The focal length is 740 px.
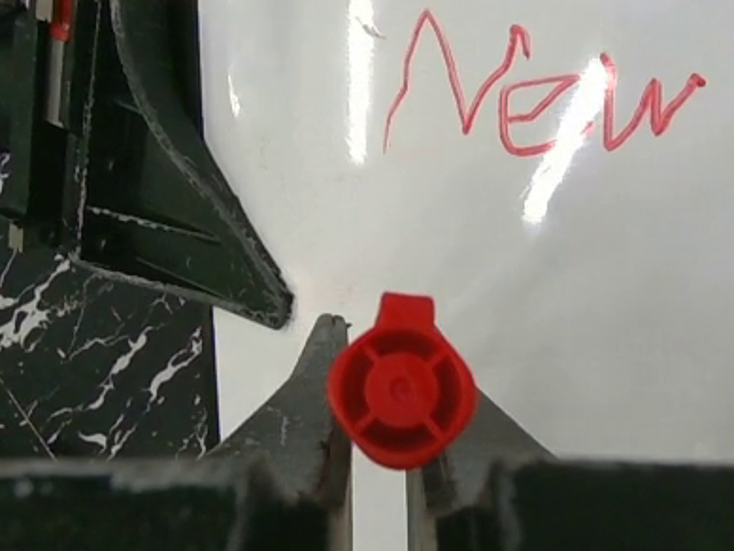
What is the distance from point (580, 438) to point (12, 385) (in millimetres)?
389

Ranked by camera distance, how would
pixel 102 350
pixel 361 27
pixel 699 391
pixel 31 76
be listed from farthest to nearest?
pixel 102 350 > pixel 31 76 > pixel 361 27 > pixel 699 391

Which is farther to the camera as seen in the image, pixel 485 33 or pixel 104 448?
pixel 104 448

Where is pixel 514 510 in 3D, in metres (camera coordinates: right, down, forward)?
(0.007, 0.012, 0.037)

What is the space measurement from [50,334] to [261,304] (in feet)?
0.94

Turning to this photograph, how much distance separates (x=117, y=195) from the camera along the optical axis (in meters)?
0.27

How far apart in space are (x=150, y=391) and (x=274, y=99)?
24.9 cm

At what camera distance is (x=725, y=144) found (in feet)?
0.59

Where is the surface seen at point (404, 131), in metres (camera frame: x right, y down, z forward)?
(0.012, -0.044, 0.222)

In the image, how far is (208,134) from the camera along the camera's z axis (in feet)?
0.85

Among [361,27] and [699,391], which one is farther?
[361,27]

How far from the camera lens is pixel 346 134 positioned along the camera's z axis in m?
0.23

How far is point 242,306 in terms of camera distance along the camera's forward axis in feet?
0.85

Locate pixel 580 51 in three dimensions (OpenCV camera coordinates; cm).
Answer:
(5.7, -6.0, 19.2)

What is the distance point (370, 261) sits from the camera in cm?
23.8

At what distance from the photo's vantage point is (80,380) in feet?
1.50

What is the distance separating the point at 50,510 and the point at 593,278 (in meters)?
0.18

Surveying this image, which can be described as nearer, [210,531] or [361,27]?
[210,531]

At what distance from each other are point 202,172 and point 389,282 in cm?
7.5

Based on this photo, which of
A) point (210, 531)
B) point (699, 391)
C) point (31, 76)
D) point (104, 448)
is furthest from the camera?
point (104, 448)

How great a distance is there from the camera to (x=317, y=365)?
120mm

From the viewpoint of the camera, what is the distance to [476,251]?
0.720 ft

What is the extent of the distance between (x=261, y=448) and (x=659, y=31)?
0.15 m
